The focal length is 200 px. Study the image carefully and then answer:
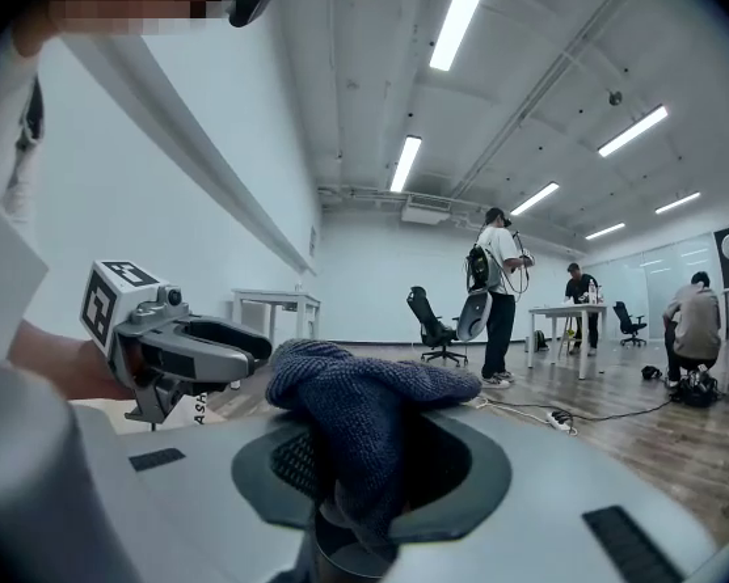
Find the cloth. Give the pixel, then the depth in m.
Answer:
(352,384), 0.071 m

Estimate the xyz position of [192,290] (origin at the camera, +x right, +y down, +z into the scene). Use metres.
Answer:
(-1.083, -0.015, 1.031)

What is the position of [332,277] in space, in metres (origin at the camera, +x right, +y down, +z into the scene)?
(-0.669, -0.301, 4.080)

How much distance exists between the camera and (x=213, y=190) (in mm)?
1120

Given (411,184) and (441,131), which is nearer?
(441,131)

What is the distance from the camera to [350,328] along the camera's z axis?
3948 mm

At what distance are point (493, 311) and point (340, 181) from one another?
350.6 cm

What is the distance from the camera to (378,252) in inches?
164.20

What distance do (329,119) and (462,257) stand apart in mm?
3712

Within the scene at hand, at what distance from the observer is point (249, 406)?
104.8cm

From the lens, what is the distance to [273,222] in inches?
74.00

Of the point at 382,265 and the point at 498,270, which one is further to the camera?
the point at 382,265

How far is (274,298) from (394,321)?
293.2 cm

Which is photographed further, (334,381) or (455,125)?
(455,125)

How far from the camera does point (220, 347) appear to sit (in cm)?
14.3

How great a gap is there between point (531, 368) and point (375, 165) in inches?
157.67

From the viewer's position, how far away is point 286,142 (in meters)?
1.90

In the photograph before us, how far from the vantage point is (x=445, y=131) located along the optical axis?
240.0 centimetres
